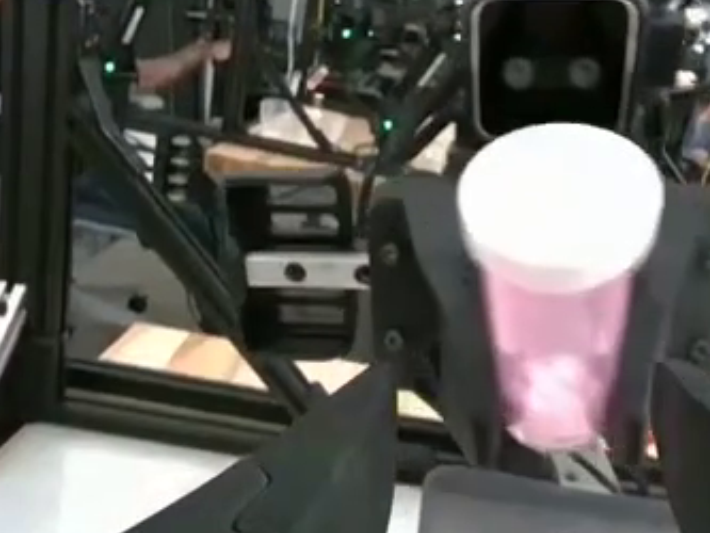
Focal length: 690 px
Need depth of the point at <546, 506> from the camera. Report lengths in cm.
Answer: about 42.9 cm
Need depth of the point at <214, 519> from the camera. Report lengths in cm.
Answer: about 6.4 cm
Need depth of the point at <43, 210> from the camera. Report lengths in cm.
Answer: about 53.1 cm
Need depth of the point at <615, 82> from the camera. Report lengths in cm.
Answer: about 17.2 cm
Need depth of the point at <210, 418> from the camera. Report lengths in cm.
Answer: about 54.3 cm
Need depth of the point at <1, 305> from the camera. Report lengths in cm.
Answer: about 52.6 cm
